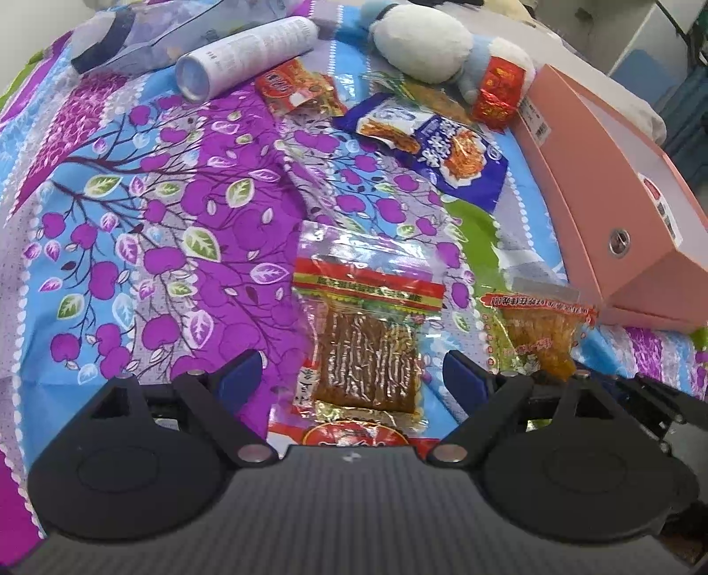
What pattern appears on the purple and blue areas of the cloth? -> The cloth is printed with branches bearing leaves and round purple fruit.
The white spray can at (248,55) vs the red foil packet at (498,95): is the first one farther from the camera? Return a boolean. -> False
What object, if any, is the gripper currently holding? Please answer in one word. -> Nothing
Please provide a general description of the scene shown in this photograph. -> A black gripper is positioned above a surface covered with a colourful patterned cloth. Several packaged items lie on the cloth, along with a white cylindrical container and a pink box. Soft plush items are visible towards the back.
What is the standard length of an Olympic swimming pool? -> 50 metres
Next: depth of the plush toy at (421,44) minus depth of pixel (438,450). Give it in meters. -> 0.271 m.
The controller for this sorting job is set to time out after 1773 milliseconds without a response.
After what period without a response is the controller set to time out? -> The controller is set to time out after 1773 milliseconds.
